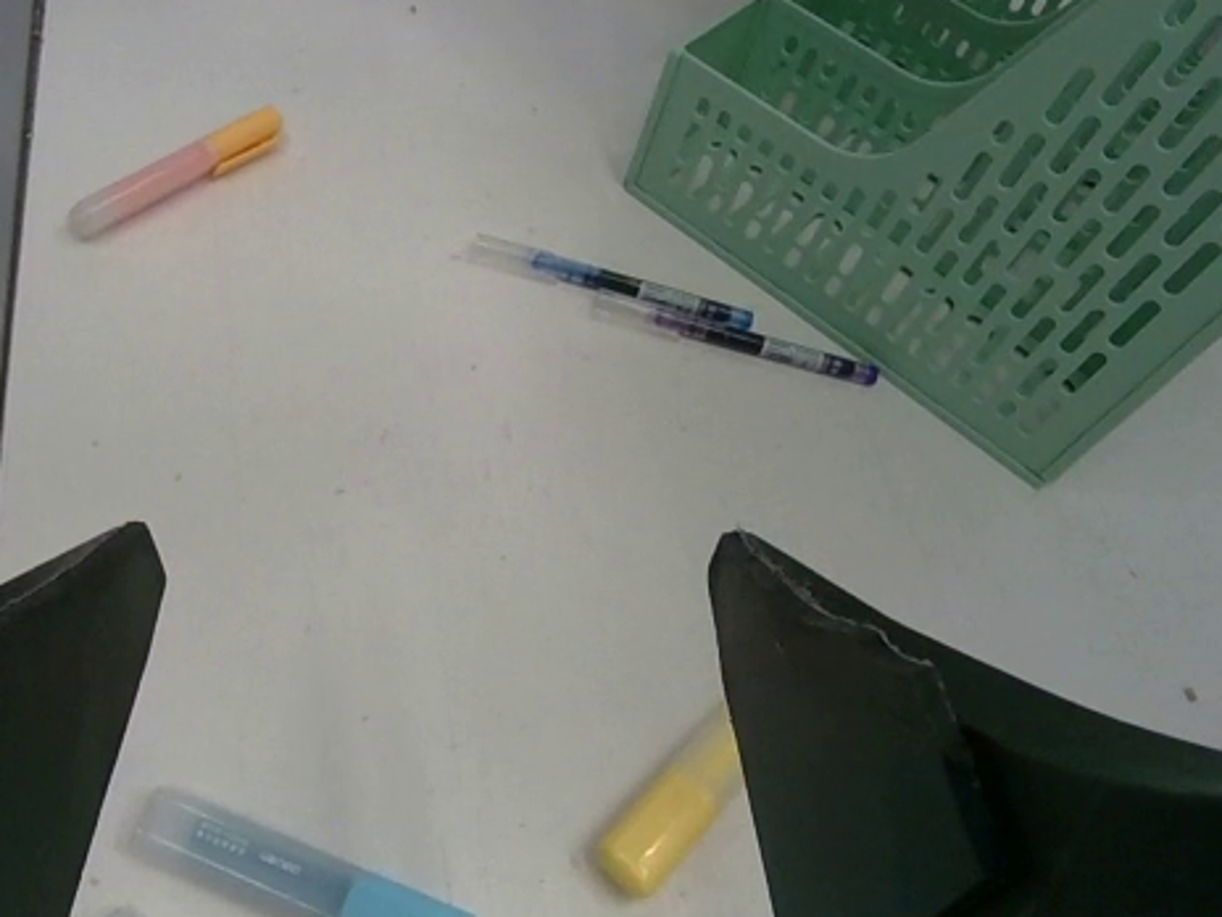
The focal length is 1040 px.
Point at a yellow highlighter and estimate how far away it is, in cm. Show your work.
Position in the image: (654, 833)
Edge pixels: (654, 781), (706, 829)
Size in pixels = √((706 - 654)² + (829 - 781)²) = 71 px
Real size ≈ 2.4 cm
Distance = focal length · real size / size in pixels = 1040 · 2.4 / 71 = 35.2 cm
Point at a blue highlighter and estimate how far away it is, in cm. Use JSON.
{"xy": [375, 915], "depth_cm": 32.2}
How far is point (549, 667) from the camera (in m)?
0.395
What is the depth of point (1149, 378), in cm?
41.3
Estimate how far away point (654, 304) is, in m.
0.502
